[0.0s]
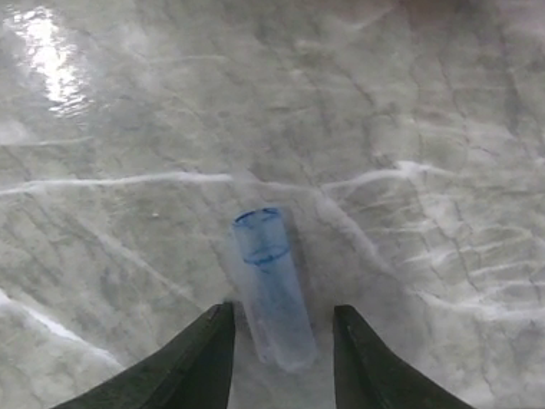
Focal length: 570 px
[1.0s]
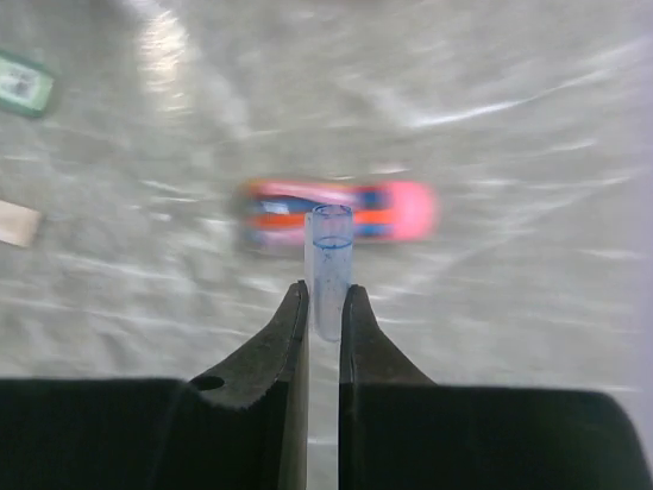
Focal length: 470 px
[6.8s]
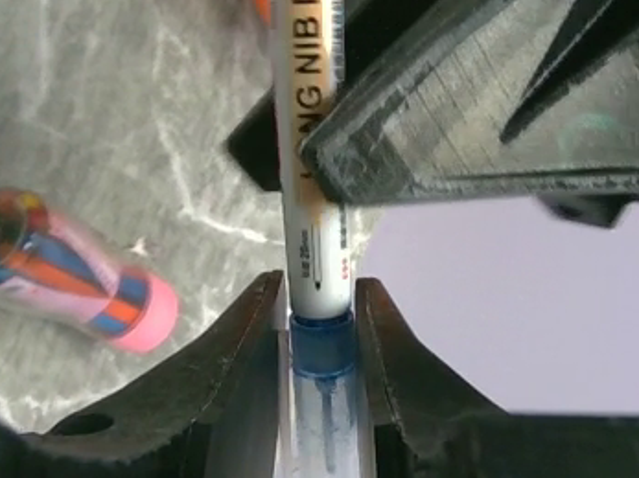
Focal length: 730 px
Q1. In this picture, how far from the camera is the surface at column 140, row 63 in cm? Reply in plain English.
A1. Looking through the camera, the surface at column 140, row 63 is about 36.7 cm away.

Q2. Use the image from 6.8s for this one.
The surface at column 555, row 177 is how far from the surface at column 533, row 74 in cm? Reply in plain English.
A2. The estimated distance from the surface at column 555, row 177 to the surface at column 533, row 74 is 1.9 cm.

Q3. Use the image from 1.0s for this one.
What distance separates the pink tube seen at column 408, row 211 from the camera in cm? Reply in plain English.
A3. From where the picture was taken, the pink tube seen at column 408, row 211 is about 30.6 cm away.

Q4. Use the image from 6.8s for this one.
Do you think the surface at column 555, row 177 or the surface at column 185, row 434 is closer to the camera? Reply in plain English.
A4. Comparing how far the surface at column 555, row 177 and the surface at column 185, row 434 are from the camera, the nearer is the surface at column 185, row 434.

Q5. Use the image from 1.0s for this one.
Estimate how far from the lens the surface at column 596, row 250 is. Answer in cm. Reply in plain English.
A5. In camera coordinates, the surface at column 596, row 250 has a depth of 44.9 cm.

